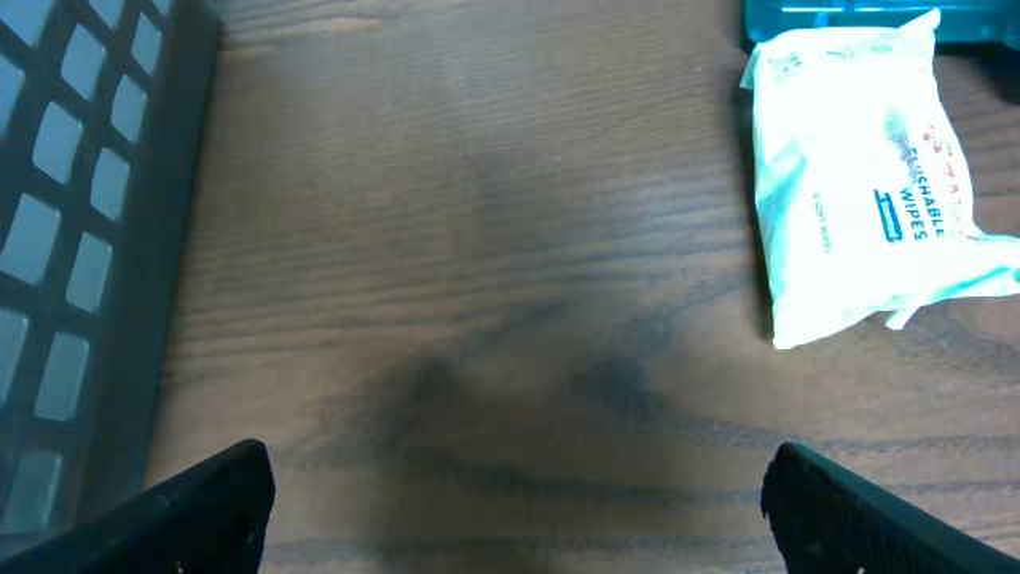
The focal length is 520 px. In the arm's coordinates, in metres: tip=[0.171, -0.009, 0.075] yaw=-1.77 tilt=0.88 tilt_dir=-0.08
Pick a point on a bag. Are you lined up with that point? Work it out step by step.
Bag: at (872, 238)
Going straight down, the gripper lands at: (545, 493)
Offset right in the image ≈ 0.105 m
Offset up in the image ≈ 0.070 m
Image right, in the arm's axes = (cos(yaw), sin(yaw)) = (cos(-1.77), sin(-1.77)) = (-0.198, -0.980)
Image up, in the arm's axes = (-sin(yaw), cos(yaw)) = (0.980, -0.198)
Move = offset right * image right + offset up * image up = 0.105 * (-0.198, -0.980) + 0.070 * (0.980, -0.198) = (0.048, -0.117) m
New position = tip + move = (0.171, -0.009) + (0.048, -0.117) = (0.219, -0.126) m
Distance to move = sqrt(0.048^2 + (-0.117)^2) = 0.126 m
Lined up (within 0.02 m)? 0.126 >= 0.02, so no
